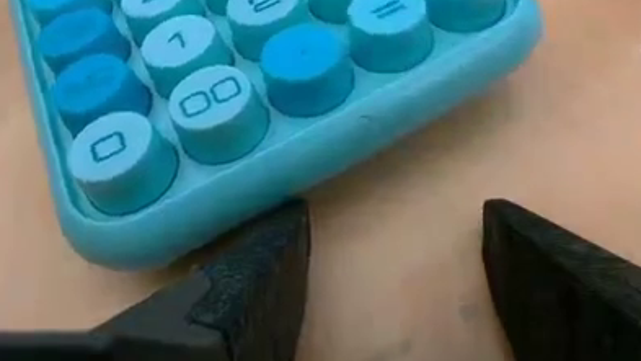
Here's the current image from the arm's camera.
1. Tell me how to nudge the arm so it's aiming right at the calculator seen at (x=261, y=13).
left 2.8 centimeters, up 4.2 centimeters
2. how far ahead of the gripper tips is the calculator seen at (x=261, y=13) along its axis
approx. 0.9 centimeters
